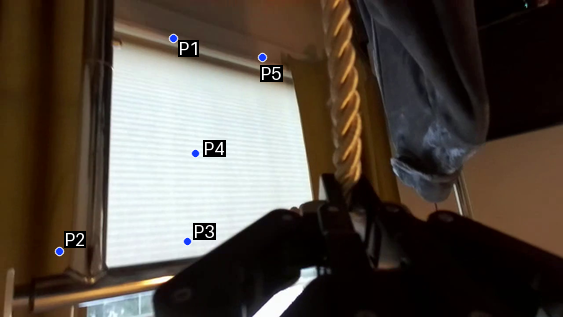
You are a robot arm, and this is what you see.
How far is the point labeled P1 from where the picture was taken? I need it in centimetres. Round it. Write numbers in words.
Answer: One hundred forty-two centimetres.
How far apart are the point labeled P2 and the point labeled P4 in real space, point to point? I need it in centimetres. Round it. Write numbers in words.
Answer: Fifty-six centimetres.
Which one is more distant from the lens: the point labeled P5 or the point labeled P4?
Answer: The point labeled P5.
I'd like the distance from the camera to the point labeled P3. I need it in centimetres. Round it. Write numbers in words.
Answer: One hundred sixteen centimetres.
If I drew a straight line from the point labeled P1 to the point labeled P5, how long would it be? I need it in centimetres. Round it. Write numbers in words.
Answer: Fifty-three centimetres.
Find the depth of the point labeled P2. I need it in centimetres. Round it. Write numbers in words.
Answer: Eighty-one centimetres.
